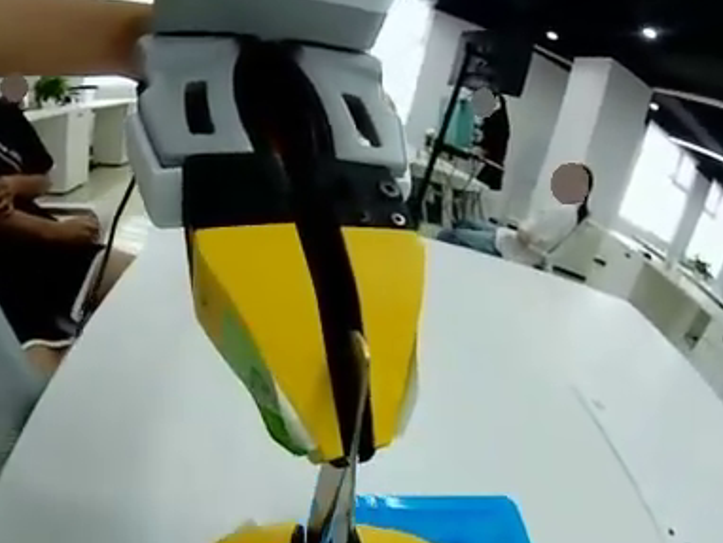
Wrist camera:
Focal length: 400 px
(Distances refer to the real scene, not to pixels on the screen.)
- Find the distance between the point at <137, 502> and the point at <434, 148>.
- Just about 1954 mm.
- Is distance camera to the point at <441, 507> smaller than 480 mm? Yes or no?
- Yes.
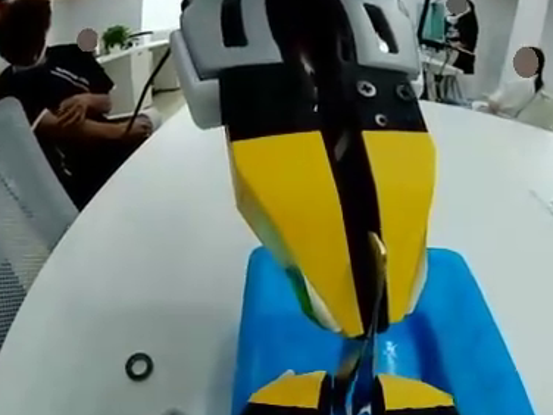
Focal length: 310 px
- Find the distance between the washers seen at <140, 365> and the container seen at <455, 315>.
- Just about 191 mm.
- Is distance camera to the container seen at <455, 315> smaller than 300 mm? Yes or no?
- Yes.
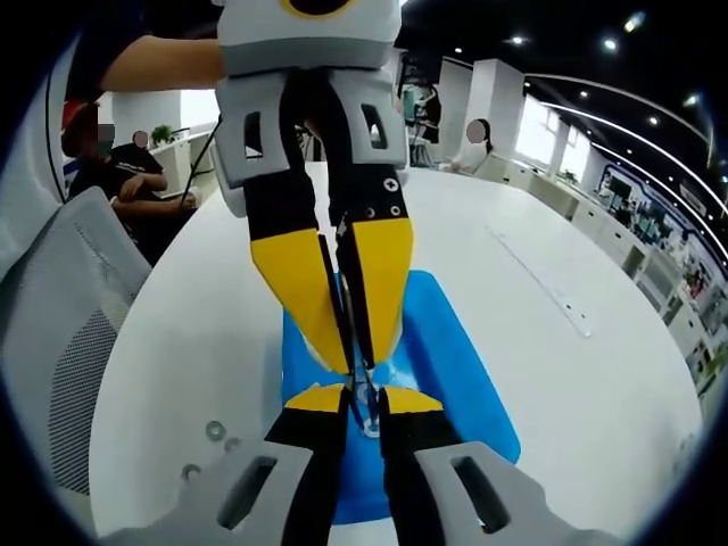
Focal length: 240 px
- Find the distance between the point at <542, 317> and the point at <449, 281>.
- Just about 140 mm.
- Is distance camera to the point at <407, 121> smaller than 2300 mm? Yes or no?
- Yes.
